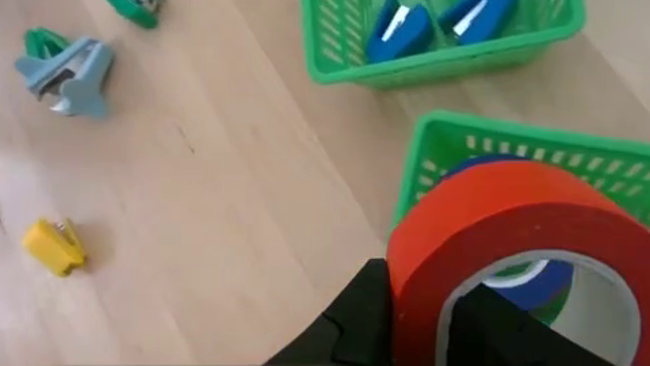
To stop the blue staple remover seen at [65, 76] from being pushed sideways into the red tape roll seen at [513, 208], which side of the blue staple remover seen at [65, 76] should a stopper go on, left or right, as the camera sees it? right
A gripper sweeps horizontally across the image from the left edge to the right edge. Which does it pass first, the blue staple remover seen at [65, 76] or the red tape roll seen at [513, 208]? the blue staple remover
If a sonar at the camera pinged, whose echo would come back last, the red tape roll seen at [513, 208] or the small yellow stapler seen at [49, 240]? the small yellow stapler
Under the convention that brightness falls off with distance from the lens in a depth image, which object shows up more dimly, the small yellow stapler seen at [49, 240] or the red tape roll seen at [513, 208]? the small yellow stapler
